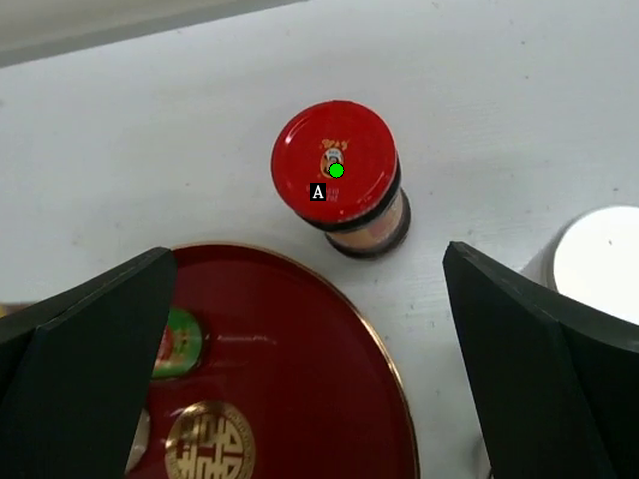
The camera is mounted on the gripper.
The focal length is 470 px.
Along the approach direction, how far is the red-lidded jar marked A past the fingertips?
Approx. 0.084 meters.
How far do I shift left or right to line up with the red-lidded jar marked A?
0.012 meters to the right, approximately.
